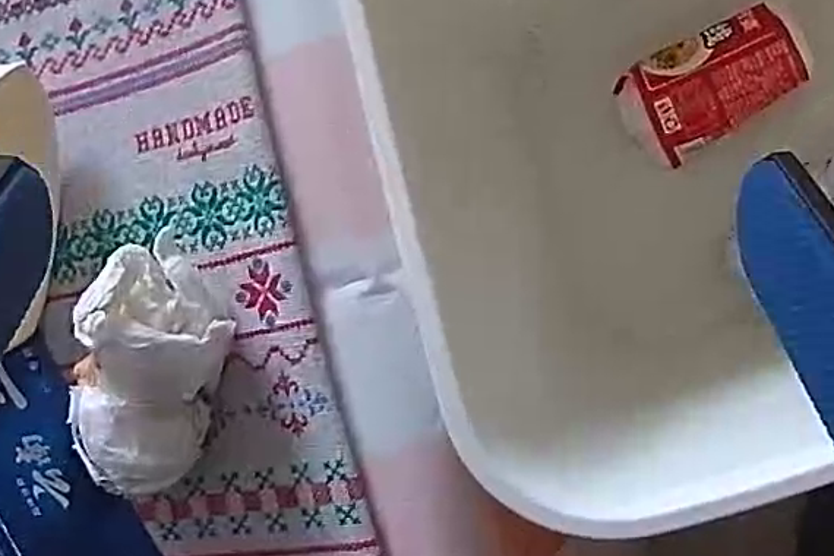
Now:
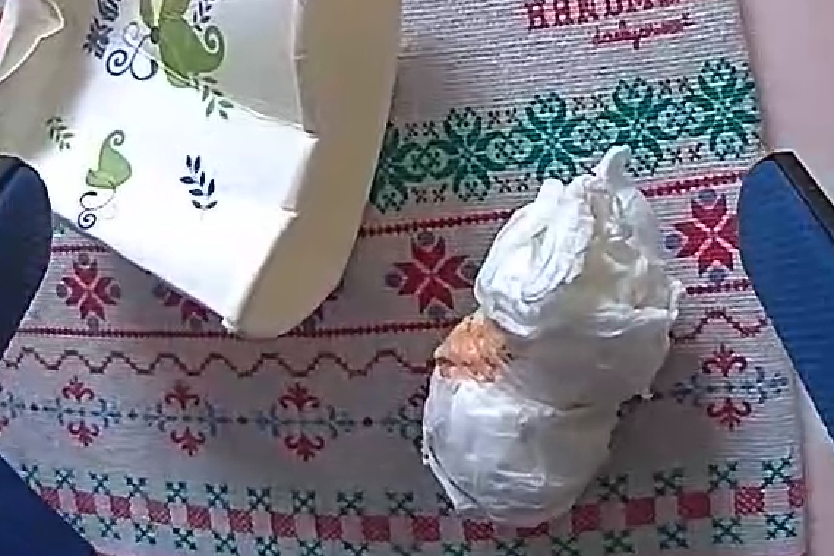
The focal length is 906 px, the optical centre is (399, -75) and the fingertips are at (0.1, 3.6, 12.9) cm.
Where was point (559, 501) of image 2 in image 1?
[158, 475]
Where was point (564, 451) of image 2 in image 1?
[150, 435]
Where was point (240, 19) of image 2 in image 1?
out of view
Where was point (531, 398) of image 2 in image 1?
[117, 395]
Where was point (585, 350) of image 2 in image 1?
[125, 356]
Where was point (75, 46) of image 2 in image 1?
out of view
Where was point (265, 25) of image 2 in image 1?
out of view
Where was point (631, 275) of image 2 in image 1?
[162, 310]
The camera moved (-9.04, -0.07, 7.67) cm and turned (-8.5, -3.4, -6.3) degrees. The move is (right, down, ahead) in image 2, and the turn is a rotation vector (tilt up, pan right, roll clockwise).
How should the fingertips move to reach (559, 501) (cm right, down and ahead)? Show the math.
In image 1: (158, 475)
Lens distortion: too large to triangulate
Depth by eye ≈ 13.5 cm
Right of the camera ≈ 2.8 cm
Down from the camera ≈ 10.2 cm
Offset = (right, down, depth) − fingertips = (2.8, 10.2, 13.5) − (0.1, 3.6, 12.9) = (2.7, 6.6, 0.6) cm
Would the fingertips close on that exact spot? no
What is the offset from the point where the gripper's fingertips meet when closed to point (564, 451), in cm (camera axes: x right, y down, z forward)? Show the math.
In image 1: (150, 435)
Lens distortion: too large to triangulate
Depth by eye ≈ 13.4 cm
Right of the camera ≈ 2.8 cm
Down from the camera ≈ 9.0 cm
Offset = (right, down, depth) − fingertips = (2.8, 9.0, 13.4) − (0.1, 3.6, 12.9) = (2.7, 5.4, 0.5) cm
Would the fingertips close on that exact spot? no
